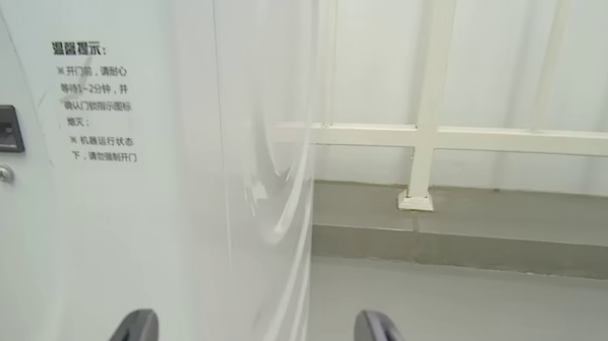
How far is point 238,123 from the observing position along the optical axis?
256 millimetres

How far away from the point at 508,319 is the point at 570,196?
413 millimetres

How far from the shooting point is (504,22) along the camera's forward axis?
995mm

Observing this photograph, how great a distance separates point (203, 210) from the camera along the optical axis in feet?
0.699

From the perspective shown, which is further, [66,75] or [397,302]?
[397,302]

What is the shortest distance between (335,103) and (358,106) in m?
0.047

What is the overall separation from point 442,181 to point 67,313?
100.5 cm

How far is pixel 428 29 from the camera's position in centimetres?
99.9

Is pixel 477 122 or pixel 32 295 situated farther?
pixel 477 122

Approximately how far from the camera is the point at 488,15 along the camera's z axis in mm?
993

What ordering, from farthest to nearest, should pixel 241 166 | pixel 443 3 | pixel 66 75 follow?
1. pixel 443 3
2. pixel 241 166
3. pixel 66 75

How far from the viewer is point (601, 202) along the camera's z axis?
43.32 inches

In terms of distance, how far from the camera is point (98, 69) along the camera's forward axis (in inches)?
7.03

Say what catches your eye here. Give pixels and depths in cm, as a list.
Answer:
- notice (96, 103): 18.3 cm

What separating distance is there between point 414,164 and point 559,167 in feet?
1.054

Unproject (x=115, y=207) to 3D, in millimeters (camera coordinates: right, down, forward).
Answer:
(-78, 15, 197)

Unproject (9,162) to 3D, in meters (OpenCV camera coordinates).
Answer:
(-0.137, -0.005, 0.218)

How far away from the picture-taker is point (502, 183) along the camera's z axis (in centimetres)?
112.9
